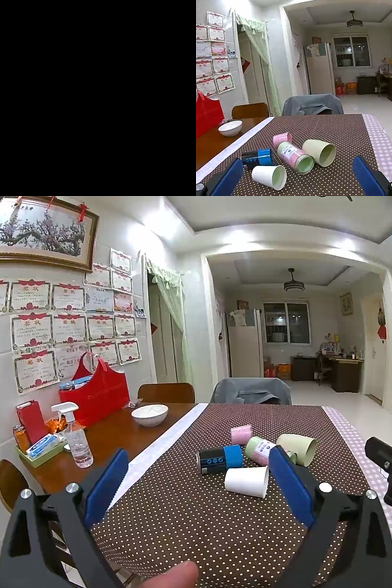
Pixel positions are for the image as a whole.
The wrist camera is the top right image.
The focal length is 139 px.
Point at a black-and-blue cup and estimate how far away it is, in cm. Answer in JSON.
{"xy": [257, 156], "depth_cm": 43.6}
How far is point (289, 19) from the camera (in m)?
2.47
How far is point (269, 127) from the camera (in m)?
0.82
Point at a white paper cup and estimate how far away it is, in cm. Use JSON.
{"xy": [270, 176], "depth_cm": 33.1}
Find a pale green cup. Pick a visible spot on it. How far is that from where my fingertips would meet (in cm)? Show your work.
Where the fingertips would meet: at (298, 156), depth ≈ 12.9 cm
Pale green cup: at (320, 151), depth ≈ 39.7 cm
Ahead = object depth - fingertip depth = 39.7 - 12.9 = 26.8 cm
Right of the fingertips ≈ 6.6 cm
Down from the fingertips ≈ 6.1 cm
Distance = sqrt(ahead^2 + right^2 + down^2) = sqrt(26.8^2 + 6.6^2 + 6.1^2) = 28.3 cm
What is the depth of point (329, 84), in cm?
376.0
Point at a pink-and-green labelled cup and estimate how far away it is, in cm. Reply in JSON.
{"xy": [295, 157], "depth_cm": 39.9}
